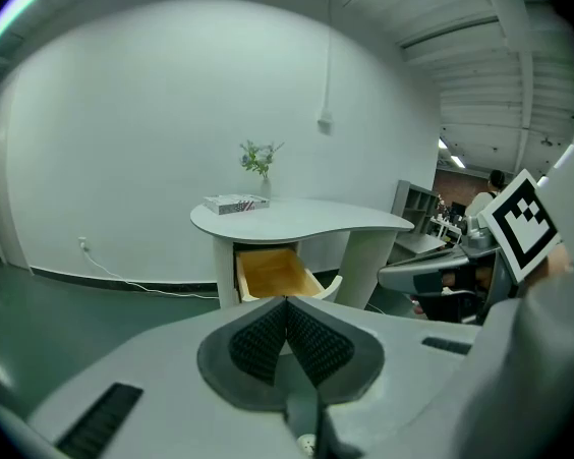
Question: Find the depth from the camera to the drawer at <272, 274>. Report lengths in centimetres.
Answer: ~60.9 centimetres

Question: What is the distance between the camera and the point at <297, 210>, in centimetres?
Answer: ~72.6 centimetres

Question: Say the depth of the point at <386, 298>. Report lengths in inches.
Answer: ~48.0 inches

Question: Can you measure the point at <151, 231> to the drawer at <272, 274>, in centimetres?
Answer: ~84.3 centimetres

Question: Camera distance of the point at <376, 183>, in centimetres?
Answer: ~123.7 centimetres

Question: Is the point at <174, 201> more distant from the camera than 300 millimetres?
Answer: yes

